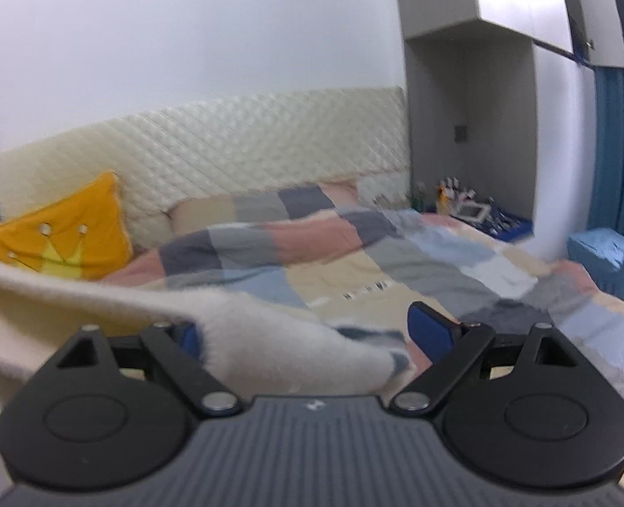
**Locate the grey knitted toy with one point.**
I can't find the grey knitted toy in this picture.

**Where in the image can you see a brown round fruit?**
No brown round fruit in view, so I can't say.

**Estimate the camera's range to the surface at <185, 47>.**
roughly 1040mm

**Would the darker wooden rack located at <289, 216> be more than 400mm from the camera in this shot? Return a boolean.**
This photo doesn't show any darker wooden rack.

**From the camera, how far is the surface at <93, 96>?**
roughly 982mm

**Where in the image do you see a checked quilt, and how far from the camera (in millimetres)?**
<356, 259>, 913mm

